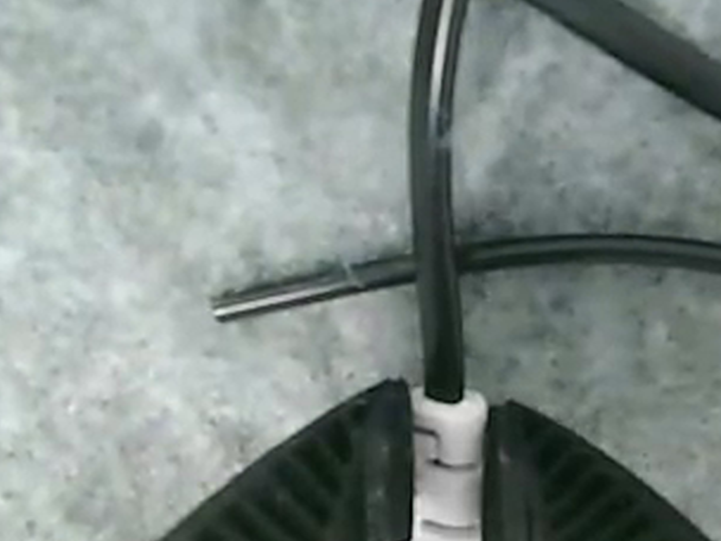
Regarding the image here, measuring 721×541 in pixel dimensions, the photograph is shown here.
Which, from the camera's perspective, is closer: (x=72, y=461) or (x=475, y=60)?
(x=475, y=60)

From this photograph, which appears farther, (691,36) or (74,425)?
(74,425)

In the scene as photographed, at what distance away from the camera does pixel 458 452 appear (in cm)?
12.0

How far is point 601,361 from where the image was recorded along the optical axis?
12.2cm

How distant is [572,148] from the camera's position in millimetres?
115

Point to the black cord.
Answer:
(439, 115)

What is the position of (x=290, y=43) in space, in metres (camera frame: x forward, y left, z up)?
(0.115, 0.007, 0.024)

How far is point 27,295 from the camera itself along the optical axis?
12.8cm

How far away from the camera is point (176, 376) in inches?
5.07

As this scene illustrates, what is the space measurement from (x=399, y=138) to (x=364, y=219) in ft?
0.033

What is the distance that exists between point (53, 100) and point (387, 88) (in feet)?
0.117

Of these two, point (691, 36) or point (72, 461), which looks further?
point (72, 461)

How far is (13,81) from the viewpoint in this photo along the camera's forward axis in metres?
0.120

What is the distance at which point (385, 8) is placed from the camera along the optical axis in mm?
113

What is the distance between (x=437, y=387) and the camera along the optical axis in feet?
0.391

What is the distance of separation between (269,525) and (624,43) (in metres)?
0.060

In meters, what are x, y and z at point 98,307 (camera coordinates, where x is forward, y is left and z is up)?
(0.127, 0.029, -0.004)

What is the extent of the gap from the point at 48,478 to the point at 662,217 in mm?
79
